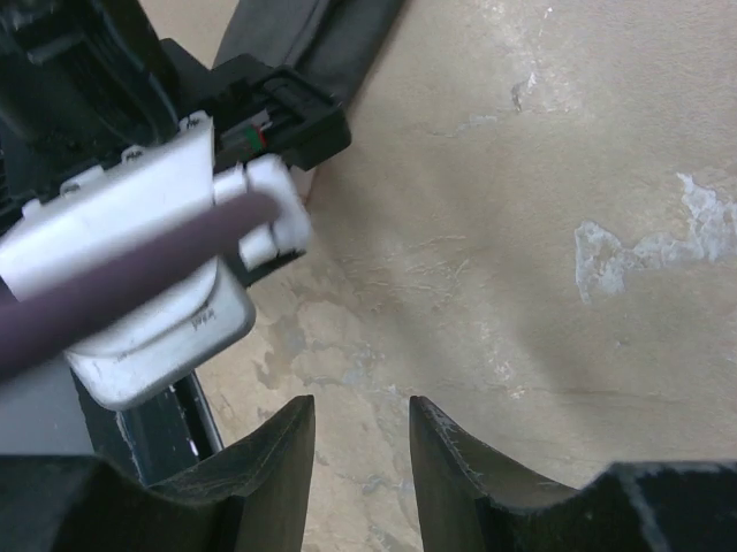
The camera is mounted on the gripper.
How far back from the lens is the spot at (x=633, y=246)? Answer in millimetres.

190 millimetres

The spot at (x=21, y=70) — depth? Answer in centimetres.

13.8 centimetres

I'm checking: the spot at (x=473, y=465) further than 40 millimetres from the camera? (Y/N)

Y

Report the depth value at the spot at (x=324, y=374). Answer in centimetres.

27.2 centimetres

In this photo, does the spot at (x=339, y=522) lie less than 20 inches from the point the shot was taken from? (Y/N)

Y

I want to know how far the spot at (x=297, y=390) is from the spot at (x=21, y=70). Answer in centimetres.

19.7 centimetres

